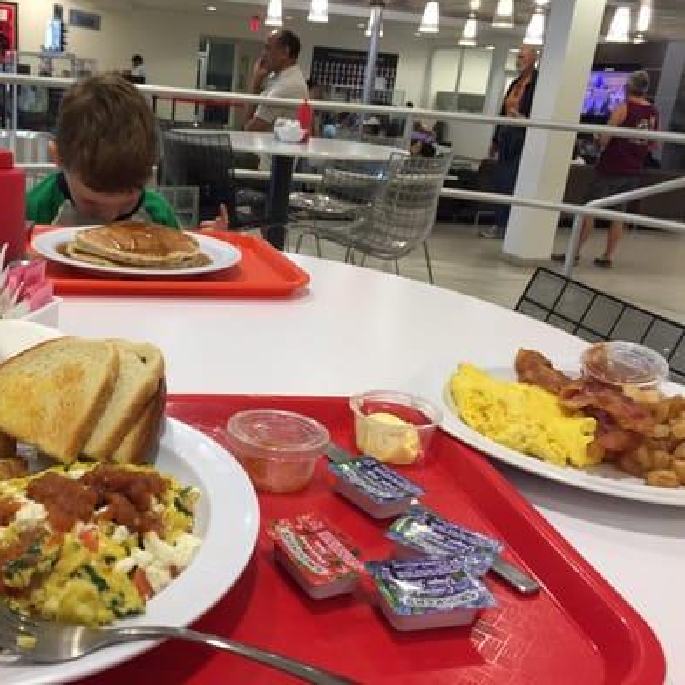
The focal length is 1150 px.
Input: Distance of the white plate at column 206, row 244 from the lens? Report lengths in m. Roughly is fine. Just the number.
Output: 1.4
